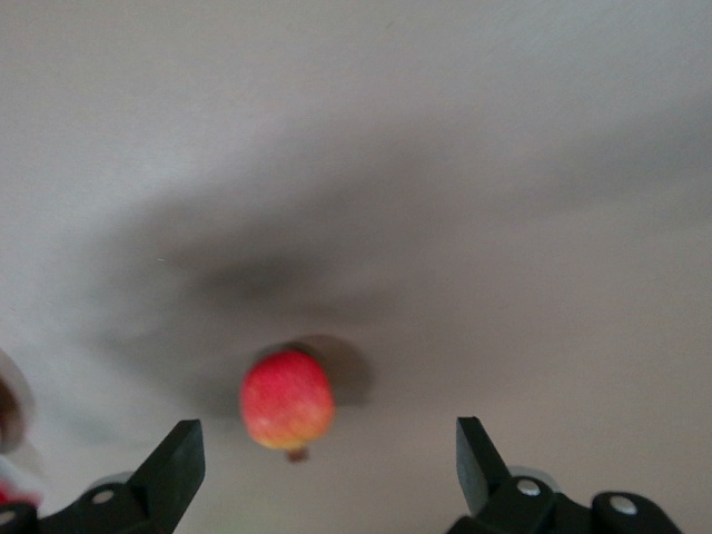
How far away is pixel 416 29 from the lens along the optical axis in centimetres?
26.2

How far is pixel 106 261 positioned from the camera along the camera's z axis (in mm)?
384

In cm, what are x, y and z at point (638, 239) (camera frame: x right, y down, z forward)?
(18.7, -1.9, 28.5)

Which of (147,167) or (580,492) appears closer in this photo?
(147,167)

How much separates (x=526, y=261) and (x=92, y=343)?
413mm

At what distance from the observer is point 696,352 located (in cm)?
30.8

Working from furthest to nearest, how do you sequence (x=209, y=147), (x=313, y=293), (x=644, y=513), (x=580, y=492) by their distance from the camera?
(x=580, y=492) → (x=313, y=293) → (x=209, y=147) → (x=644, y=513)

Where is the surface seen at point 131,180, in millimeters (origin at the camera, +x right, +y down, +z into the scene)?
(-183, -71, 346)

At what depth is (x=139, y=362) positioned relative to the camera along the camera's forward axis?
42.5 cm

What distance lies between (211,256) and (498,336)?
241 millimetres

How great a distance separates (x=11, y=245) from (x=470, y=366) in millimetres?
432

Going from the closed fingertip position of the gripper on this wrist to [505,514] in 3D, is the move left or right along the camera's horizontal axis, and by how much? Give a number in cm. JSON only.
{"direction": "right", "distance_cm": 4.3}

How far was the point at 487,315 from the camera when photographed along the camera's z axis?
1.083 ft

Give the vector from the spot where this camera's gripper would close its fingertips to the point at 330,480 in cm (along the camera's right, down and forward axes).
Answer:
(-1.8, 15.6, 27.3)

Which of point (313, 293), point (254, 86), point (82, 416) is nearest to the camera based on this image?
point (254, 86)

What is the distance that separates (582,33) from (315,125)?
6.75 inches

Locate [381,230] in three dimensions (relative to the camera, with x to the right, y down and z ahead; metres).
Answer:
(0.016, -0.028, 0.320)

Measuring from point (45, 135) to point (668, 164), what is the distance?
1.494 feet

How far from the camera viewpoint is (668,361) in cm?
31.5

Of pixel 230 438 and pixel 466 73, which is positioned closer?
pixel 466 73

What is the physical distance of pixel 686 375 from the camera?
1.039 ft

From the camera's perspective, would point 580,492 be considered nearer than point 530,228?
No

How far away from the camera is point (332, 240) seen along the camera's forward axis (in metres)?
0.331

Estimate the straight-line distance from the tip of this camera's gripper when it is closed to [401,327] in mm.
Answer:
192

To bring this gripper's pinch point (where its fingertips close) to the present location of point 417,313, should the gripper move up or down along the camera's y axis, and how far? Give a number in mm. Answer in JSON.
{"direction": "up", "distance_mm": 25}

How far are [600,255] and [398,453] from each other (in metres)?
0.249

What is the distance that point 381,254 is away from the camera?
1.074 ft
